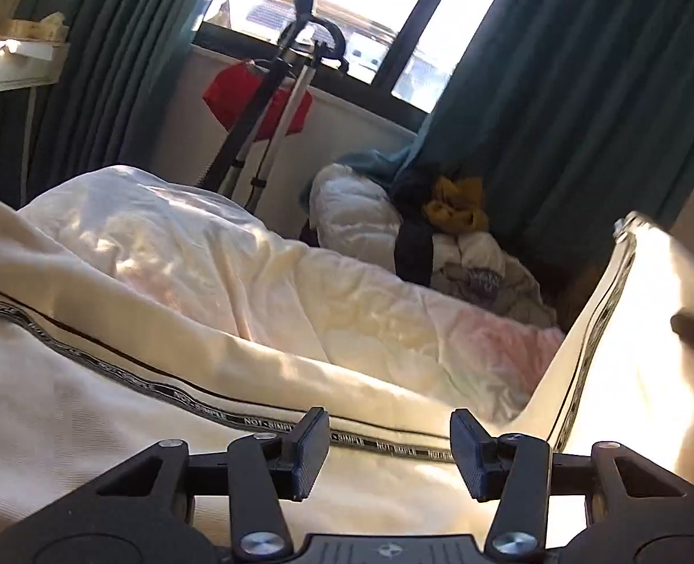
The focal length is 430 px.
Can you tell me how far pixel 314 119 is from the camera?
1573 mm

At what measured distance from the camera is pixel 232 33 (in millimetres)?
1457

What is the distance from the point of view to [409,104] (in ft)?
5.52

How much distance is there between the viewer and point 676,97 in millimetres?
1470

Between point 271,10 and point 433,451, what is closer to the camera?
point 433,451

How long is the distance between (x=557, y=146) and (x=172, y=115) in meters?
1.58

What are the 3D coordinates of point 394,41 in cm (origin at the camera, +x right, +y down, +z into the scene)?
(17.0, -100.5, 158.8)

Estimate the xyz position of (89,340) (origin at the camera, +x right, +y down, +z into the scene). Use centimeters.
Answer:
(-17.4, 3.5, 25.0)

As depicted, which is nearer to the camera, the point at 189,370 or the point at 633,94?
the point at 189,370

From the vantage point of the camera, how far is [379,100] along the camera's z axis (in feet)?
5.45

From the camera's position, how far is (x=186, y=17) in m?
1.27

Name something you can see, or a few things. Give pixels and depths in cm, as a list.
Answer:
- white duvet [185,247]: 46.8 cm
- cream fleece garment [99,376]: 22.8 cm
- garment steamer stand [278,136]: 130.9 cm

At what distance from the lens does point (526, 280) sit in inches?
51.82

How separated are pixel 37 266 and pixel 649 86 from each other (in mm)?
2192

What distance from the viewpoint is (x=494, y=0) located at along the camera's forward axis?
50.03 inches

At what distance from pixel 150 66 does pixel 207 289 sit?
53.48 inches

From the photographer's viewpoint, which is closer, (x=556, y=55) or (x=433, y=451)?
(x=433, y=451)

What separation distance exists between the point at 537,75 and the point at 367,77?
2.296 ft
